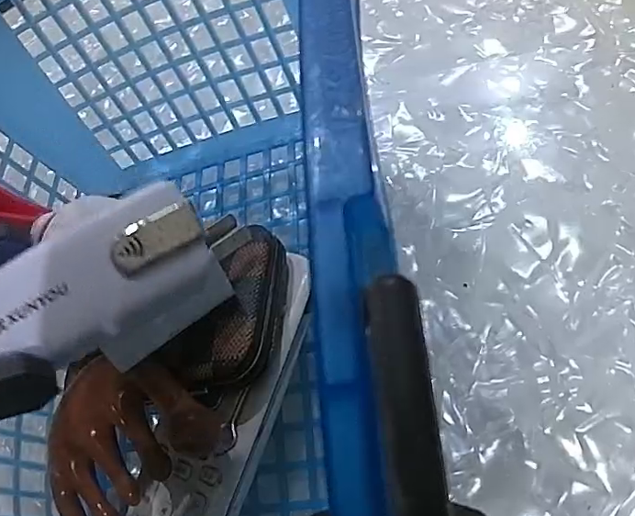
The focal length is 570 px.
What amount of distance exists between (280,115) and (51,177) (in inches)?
4.61

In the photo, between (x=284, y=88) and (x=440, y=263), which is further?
(x=284, y=88)

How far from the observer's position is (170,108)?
263 mm

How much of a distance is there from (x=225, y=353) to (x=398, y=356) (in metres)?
0.119

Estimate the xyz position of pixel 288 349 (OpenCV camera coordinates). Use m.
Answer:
(-0.010, 0.032, 0.195)

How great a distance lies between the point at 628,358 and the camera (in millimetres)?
176

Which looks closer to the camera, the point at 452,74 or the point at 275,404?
the point at 275,404

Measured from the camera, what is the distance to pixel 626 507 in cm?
15.4

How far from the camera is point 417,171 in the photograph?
9.47 inches

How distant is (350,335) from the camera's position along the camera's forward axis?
3.02 inches

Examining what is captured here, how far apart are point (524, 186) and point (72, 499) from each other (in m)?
0.217

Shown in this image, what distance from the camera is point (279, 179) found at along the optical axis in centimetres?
26.2

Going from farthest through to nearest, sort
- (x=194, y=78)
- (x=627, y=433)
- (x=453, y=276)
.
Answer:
1. (x=194, y=78)
2. (x=453, y=276)
3. (x=627, y=433)

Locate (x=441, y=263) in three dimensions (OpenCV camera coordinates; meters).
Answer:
(0.049, 0.002, 0.217)

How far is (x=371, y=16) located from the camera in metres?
0.299

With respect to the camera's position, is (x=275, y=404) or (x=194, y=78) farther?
(x=194, y=78)

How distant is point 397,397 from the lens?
0.224 ft

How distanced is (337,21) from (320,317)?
2.42 inches

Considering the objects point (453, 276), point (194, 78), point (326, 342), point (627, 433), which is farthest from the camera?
point (194, 78)

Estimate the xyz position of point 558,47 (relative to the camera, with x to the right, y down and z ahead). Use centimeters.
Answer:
(11.7, -10.9, 25.0)

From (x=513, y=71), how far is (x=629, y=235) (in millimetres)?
103

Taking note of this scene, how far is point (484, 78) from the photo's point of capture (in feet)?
0.832

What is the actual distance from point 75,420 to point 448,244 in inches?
6.23
